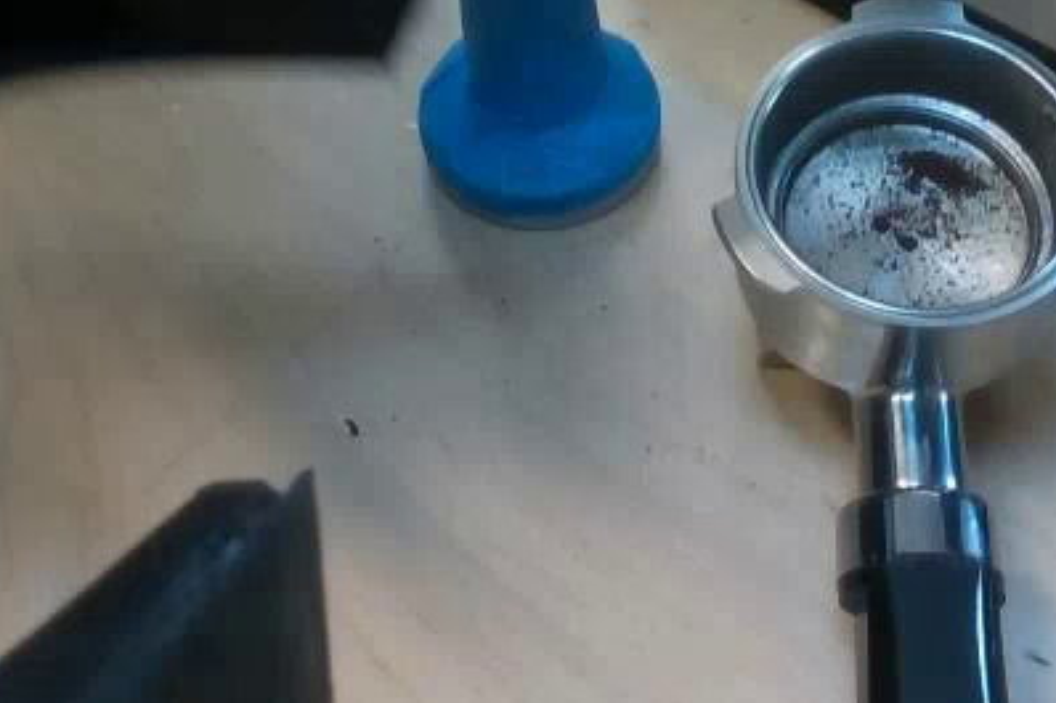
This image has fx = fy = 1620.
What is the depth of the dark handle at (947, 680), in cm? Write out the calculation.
Actual size ≈ 2.1 cm
Endpoints: (862, 687), (1003, 676)
Apparent size = √((1003 − 862)² + (687 − 676)²) = 141 px
Depth = focal length × actual size / apparent size = 1620 × 2.1 / 141 = 24.1 cm
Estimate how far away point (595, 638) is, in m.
0.276
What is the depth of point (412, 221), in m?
0.333
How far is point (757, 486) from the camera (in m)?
0.295
